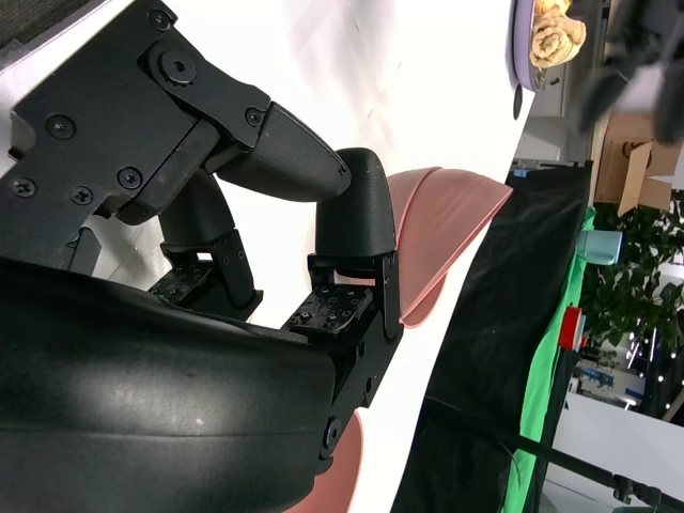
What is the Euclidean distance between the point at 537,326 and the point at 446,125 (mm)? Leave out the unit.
605

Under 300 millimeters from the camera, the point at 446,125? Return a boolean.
False

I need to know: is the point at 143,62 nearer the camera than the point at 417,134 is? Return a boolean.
True

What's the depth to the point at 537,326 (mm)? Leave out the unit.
897

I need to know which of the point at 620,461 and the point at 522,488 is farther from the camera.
point at 620,461

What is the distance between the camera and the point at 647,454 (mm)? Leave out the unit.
1777

